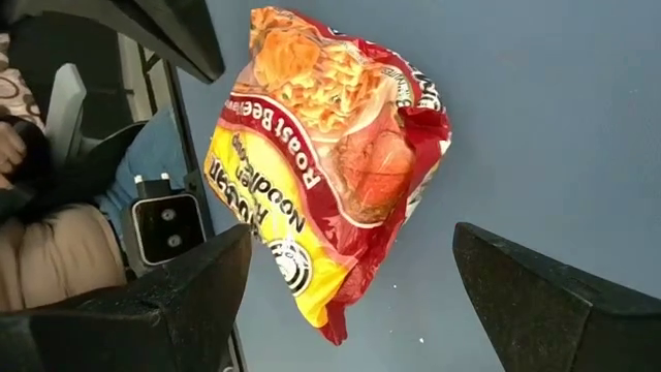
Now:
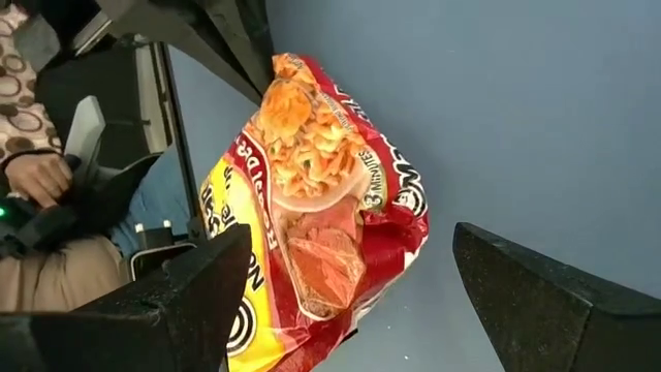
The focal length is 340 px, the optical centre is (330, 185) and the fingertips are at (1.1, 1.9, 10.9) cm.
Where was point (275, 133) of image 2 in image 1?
[281, 80]
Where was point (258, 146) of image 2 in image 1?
[268, 98]
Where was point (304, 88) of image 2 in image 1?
[304, 33]
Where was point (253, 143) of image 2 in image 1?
[260, 98]
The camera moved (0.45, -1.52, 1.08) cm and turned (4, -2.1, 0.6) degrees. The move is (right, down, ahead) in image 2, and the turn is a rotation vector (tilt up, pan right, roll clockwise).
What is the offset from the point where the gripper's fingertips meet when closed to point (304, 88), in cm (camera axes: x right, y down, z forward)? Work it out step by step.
Same point in image 1: (304, 33)
Lens distortion: small
Corrected for the turn = (304, 33) rotated by (-4, 2.1, -0.6) degrees = (316, 61)
Parallax in y = 61 - 88 = -27 px
Pixels from centre = 61 - 185 = -124 px
Depth = (focal length * move down - pixels from centre * move ahead) / parallax = (340 * (-1.52) - (-124) * 1.08) / (-27) = (-516.8 - (-133.92)) / (-27) = -382.88 / (-27) = 14.2 cm
Right of the camera = (x - centre x) * depth / focal length = (304 - 330) * 14.2 / 340 = -1.1 cm
Down from the camera = (y - centre y) * depth / focal length = (88 - 185) * 14.2 / 340 = -4.1 cm
Offset = (right, down, depth) - fingertips = (-1.1, -4.1, 14.2) - (1.1, 1.9, 10.9) = (-2.2, -6.0, 3.3) cm
Would the fingertips close on that exact spot? no
